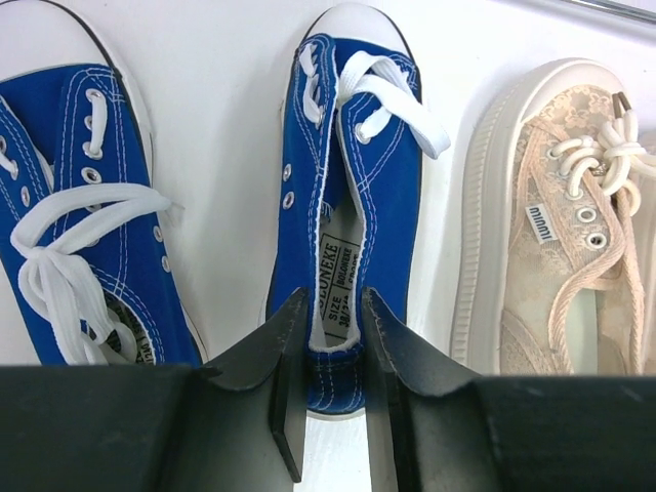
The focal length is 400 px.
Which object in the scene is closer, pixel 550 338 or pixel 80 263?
pixel 80 263

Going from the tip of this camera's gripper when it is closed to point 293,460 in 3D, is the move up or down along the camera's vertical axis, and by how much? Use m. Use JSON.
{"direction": "down", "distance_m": 0.025}

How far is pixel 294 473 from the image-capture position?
3.47 inches

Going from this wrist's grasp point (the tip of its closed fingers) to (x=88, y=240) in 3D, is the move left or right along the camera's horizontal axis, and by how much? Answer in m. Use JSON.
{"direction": "left", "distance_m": 0.098}

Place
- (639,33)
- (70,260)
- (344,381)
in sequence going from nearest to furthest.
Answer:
(344,381) → (70,260) → (639,33)

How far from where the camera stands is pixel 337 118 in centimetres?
18.0

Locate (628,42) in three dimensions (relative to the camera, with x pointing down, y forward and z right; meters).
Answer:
(-0.170, 0.331, 0.247)

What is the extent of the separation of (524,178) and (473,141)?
0.200ft

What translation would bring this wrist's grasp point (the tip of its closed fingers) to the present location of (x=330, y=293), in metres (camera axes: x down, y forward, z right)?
(0.000, 0.018, -0.002)

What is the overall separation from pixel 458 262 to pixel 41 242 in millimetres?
233

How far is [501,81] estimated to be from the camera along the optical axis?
30.2 centimetres

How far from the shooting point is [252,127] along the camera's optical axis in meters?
0.262

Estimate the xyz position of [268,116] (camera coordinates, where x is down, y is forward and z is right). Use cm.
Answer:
(-8.6, 26.5, -4.3)

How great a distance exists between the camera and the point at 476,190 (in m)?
0.267

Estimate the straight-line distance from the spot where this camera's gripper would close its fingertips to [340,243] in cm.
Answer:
3.3

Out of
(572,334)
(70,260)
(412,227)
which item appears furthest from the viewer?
(572,334)

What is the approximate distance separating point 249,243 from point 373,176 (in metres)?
0.106

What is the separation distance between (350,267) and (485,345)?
0.110 metres

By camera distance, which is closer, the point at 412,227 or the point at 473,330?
the point at 412,227

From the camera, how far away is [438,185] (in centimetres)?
27.9

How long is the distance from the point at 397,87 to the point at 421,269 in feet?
0.401

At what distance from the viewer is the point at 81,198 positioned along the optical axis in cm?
16.5

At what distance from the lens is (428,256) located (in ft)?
0.886

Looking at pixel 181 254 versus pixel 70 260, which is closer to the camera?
pixel 70 260

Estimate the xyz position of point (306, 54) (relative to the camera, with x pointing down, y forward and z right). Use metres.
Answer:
(-0.099, 0.205, -0.013)

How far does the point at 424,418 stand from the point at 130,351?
0.195m

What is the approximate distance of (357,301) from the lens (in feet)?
0.466
